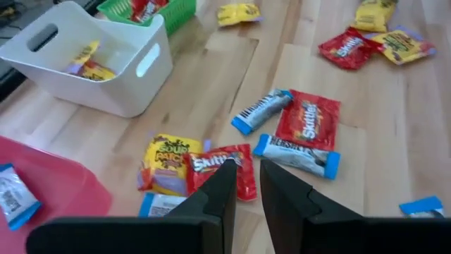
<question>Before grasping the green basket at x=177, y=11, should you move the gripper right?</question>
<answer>no</answer>
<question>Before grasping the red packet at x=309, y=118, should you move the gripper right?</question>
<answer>yes</answer>
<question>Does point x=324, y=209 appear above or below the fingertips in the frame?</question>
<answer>below</answer>
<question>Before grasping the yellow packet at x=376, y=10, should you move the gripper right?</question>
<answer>yes</answer>
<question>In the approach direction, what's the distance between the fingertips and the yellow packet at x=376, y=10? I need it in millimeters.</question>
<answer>335</answer>
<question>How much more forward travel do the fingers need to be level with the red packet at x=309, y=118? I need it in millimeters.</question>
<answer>184</answer>
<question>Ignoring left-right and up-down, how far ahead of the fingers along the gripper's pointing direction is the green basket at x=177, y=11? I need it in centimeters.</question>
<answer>35.7</answer>
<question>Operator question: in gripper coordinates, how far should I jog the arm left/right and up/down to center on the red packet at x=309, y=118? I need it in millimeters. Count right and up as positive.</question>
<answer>(94, -32)</answer>
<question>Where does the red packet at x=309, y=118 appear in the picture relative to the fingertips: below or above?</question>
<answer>above</answer>
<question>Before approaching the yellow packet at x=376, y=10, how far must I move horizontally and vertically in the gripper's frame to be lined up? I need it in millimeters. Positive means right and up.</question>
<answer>(243, 115)</answer>
